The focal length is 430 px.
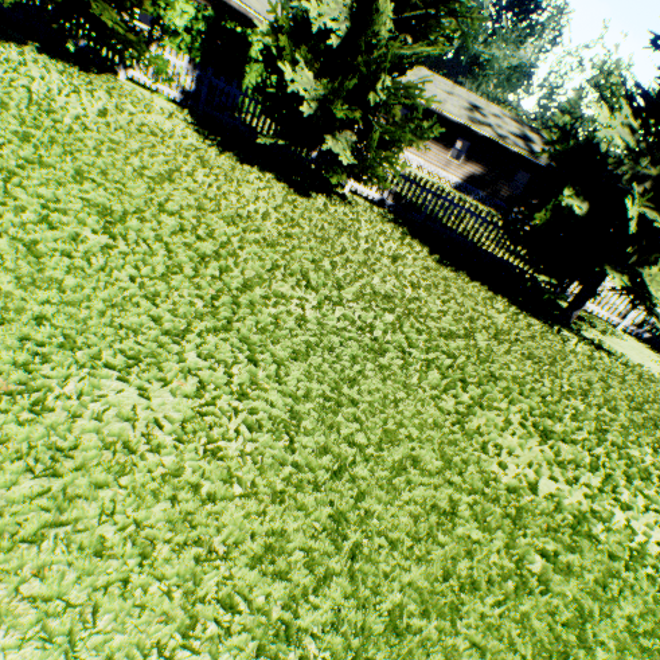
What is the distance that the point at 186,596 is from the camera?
213 centimetres

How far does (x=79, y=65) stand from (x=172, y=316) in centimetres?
1161

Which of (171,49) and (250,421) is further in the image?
(171,49)

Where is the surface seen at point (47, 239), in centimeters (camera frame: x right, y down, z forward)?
(-274, -87, 434)

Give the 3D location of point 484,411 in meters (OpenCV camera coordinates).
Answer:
(1.86, 0.99, 5.05)

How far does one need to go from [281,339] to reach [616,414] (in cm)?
594

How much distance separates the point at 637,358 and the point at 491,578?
11193 mm

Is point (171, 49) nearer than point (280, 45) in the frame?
No

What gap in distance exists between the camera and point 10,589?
1880 mm

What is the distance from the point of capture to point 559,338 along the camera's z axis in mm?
9676

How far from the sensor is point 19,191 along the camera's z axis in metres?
4.91

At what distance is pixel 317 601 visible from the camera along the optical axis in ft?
7.75

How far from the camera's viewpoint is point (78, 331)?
3409mm

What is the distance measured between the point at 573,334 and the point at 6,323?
36.6 ft

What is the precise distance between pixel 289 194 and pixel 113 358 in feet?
24.1

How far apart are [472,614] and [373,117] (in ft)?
35.4

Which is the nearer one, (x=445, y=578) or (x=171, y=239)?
(x=445, y=578)

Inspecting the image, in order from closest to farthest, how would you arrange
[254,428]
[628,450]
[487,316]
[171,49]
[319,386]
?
[254,428], [319,386], [628,450], [487,316], [171,49]

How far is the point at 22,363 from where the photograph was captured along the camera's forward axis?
2.98 m

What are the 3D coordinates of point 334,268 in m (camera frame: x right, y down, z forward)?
(0.08, -0.98, 6.97)

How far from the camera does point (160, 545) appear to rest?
7.67ft

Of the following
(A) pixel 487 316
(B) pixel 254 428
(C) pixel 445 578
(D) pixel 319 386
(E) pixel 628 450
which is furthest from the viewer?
(A) pixel 487 316

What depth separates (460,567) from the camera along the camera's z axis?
2.94m
